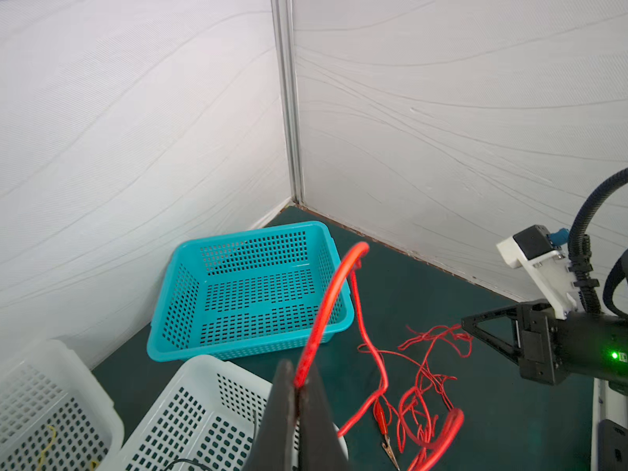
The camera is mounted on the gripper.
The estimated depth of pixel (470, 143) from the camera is 52 cm.
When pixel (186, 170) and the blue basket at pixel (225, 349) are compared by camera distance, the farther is pixel (186, 170).
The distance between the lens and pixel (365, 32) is 52 cm.
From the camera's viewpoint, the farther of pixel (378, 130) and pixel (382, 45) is pixel (378, 130).
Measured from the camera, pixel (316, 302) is 59 cm away.
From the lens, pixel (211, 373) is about 40 cm away.
